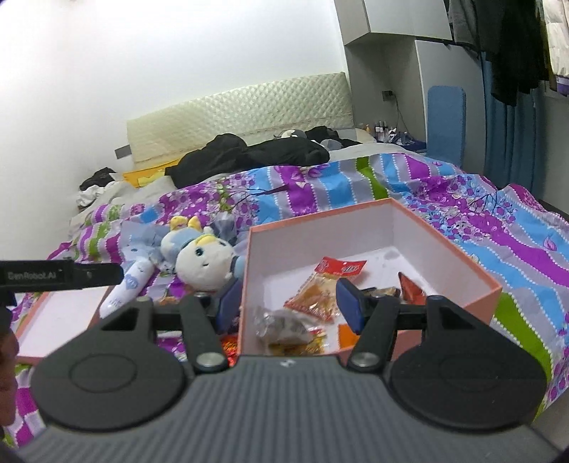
Question: Is it point <336, 94> or point <264, 239> that's farther from the camera?
A: point <264, 239> B: point <336, 94>
Answer: B

Question: Pick the nearer of point <169, 171> and point <242, 204>.
A: point <169, 171> B: point <242, 204>
Answer: B

Question: So how far away from us is point <108, 378> in this picture?
A: 20 mm B: 41 mm
Answer: B

Question: Estimate the distance that separates point <497, 131> and point <139, 280>.
A: 2574 mm B: 8269 mm C: 4614 mm
Answer: A

Question: Does point <497, 131> fall at a range of less than 3000 mm from the camera?
A: No B: Yes
Answer: B

Question: Could you estimate how far point <139, 280> is from the camera?
A: 95 mm B: 309 mm C: 171 mm D: 557 mm
Answer: D

Question: Can you measure point <336, 94> to point <108, 378>?
A: 2176 mm B: 4094 mm C: 1157 mm
Answer: A

